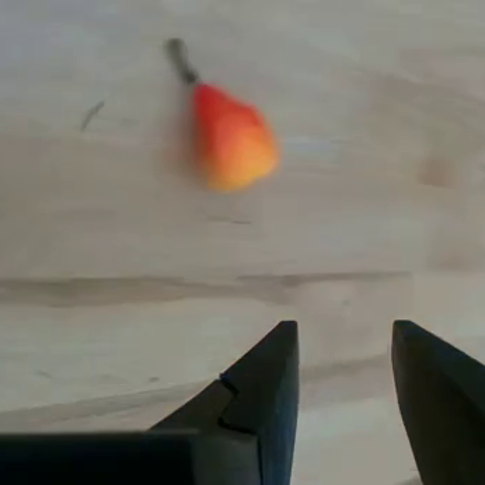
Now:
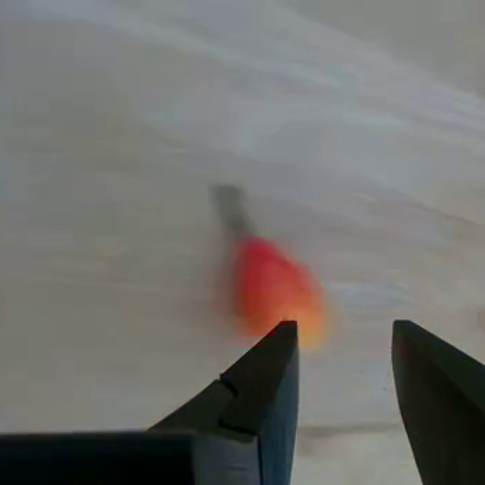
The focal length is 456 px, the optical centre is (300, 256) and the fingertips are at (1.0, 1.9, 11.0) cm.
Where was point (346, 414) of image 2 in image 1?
[316, 263]
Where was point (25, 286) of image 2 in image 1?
out of view
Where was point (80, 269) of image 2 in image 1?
[50, 123]
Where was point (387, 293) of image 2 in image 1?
[334, 147]
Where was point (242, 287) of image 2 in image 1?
[200, 136]
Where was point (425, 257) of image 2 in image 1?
[362, 111]
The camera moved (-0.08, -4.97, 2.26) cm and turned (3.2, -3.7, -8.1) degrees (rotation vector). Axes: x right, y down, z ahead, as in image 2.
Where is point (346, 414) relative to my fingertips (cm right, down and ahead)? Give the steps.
In image 1: (316, 263)
Lens distortion: small
Without the rotation = (316, 263) rotated by (-3.2, 3.7, 8.1) degrees = (343, 293)
Shift in y = 293 - 414 = -121 px
Pixels from centre = 293 - 256 = 37 px
Depth = (focal length × move down - pixels from centre × move ahead) / shift = (456 × (-4.97) - 37 × 2.26) / (-121) = (-2266.32 - 83.62) / (-121) = -2349.94 / (-121) = 19.4 cm
Right of the camera = (x - centre x) × depth / focal length = (346 - 300) × 19.4 / 456 = 2.0 cm
Down from the camera = (y - centre y) × depth / focal length = (414 - 256) × 19.4 / 456 = 6.7 cm
From the fingertips = (right, down, depth) - fingertips = (2.0, 6.7, 19.4) - (1.0, 1.9, 11.0) = (1.0, 4.8, 8.4) cm
Between the fingers? no
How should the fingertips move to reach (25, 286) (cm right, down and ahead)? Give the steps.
In image 1: out of view, so can't triangulate
Depth by eye ≈ 12.4 cm
Right of the camera = (x - centre x) × depth / focal length = (25 - 300) × 12.4 / 456 = -7.5 cm
Down from the camera = (y - centre y) × depth / focal length = (286 - 256) × 12.4 / 456 = 0.8 cm
From the fingertips = (right, down, depth) - fingertips = (-7.5, 0.8, 12.4) - (1.0, 1.9, 11.0) = (-8.5, -1.1, 1.4) cm
Between the fingers? no
